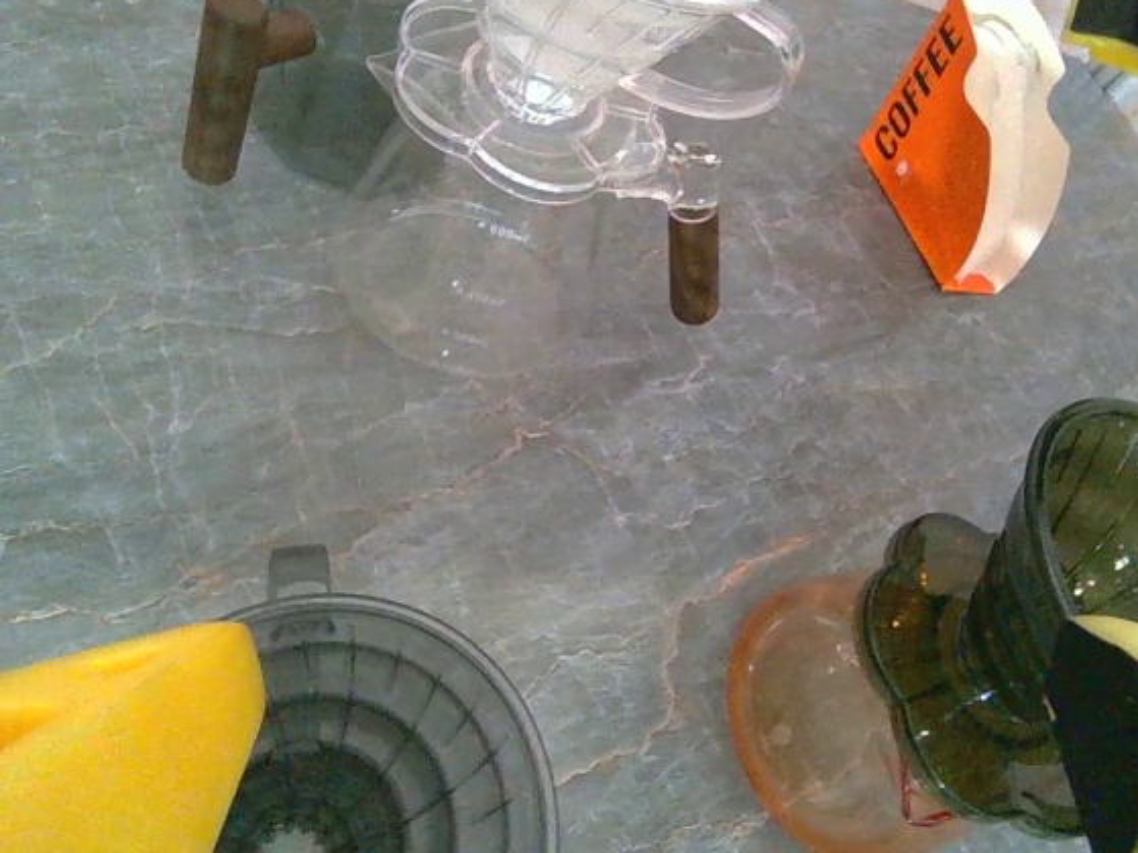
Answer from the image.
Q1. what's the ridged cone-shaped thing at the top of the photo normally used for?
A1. brewing pour-over coffee

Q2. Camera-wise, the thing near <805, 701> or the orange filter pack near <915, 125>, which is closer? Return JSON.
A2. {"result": "thing near <805, 701>"}

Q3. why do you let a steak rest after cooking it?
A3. resting lets the juices settle back into the meat so it stays moist when you cut it.

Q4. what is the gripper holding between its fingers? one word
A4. nothing

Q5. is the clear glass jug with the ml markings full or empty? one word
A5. empty

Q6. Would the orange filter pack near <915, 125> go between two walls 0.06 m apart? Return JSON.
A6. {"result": false}

